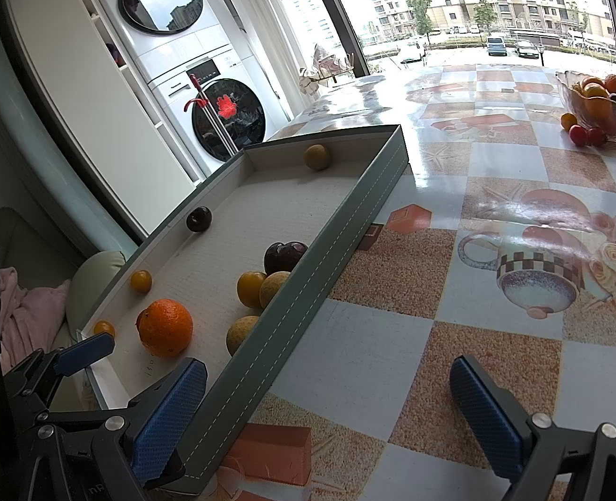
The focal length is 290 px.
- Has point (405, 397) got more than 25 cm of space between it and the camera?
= No.
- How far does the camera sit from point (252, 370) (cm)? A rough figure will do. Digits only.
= 12
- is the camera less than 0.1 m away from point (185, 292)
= No.
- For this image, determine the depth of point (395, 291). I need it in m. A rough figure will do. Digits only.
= 0.15
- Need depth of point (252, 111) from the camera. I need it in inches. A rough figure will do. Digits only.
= 60
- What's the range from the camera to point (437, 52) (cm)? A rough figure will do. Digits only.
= 239
